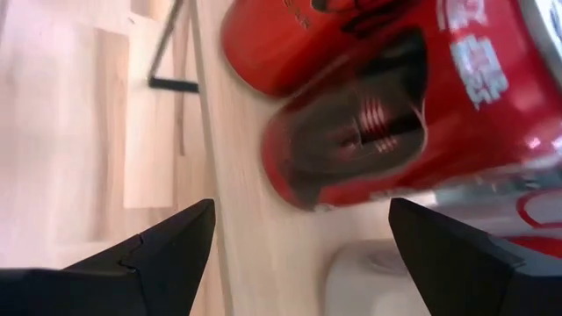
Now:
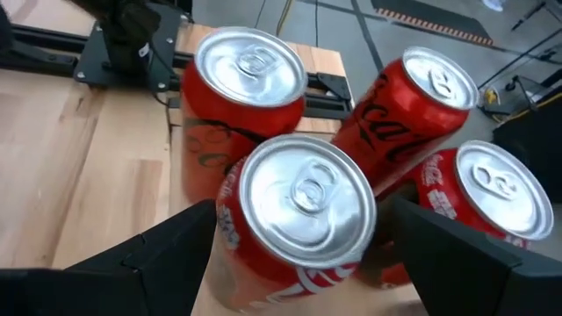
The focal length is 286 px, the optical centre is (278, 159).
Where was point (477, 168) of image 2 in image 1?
out of view
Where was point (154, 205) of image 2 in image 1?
[124, 92]
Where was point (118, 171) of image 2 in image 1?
[66, 39]
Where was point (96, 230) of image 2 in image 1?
[45, 115]
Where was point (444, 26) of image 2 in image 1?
out of view
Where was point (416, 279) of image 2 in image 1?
on the gripper
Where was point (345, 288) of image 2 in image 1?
hidden
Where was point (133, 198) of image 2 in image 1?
[93, 79]
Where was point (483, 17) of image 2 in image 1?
out of view
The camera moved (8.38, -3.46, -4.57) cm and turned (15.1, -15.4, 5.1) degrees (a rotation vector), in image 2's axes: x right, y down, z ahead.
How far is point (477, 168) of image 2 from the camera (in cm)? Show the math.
In image 1: out of view, so can't triangulate
Depth: about 14.0 cm
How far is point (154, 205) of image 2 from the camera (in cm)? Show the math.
In image 1: (124, 92)
Lens distortion: small
Corrected for the turn = (124, 92) rotated by (-15.1, 15.4, -5.1) degrees = (213, 181)
Parallax in x = 213 - 154 = 59 px
Pixels from centre = 213 - 278 = -65 px
Depth = (focal length * move right - pixels from centre * move ahead) / parallax = (286 * 8.38 - (-65) * (-4.57)) / 59 = (2396.68 - 297.05) / 59 = 2099.63 / 59 = 35.6 cm
